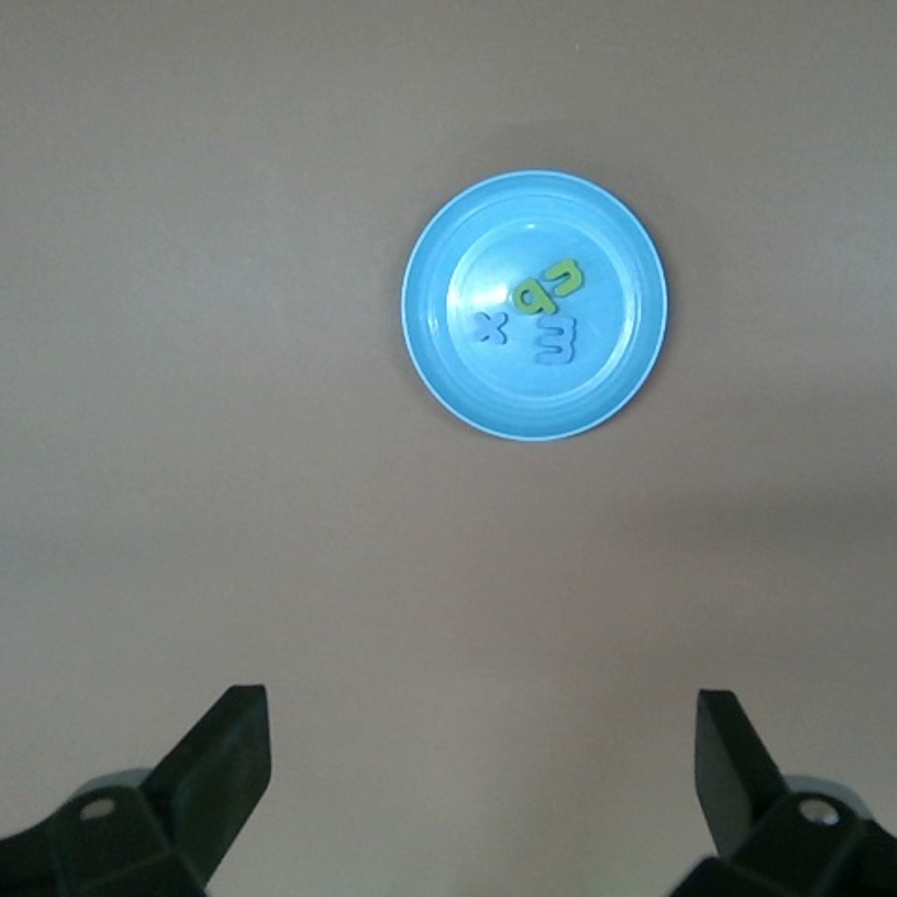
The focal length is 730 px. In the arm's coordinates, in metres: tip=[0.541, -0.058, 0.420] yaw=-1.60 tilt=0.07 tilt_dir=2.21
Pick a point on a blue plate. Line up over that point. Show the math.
Blue plate: pixel (535, 288)
Spot straight below the gripper: (545, 463)
Offset right in the image ≈ -0.005 m
Offset up in the image ≈ 0.136 m
Image right, in the arm's axes = (cos(yaw), sin(yaw)) = (cos(-1.60), sin(-1.60)) = (-0.029, -1.000)
Image up, in the arm's axes = (-sin(yaw), cos(yaw)) = (1.000, -0.029)
Move = offset right × image right + offset up × image up = -0.005 × (-0.029, -1.000) + 0.136 × (1.000, -0.029) = (0.136, 0.001) m
Goal = tip + move = (0.541, -0.058) + (0.136, 0.001) = (0.677, -0.057) m
Distance to move = √(0.136² + 0.001²) = 0.136 m
Already lined up (within 0.02 m)? 0.136 ≥ 0.02, so no
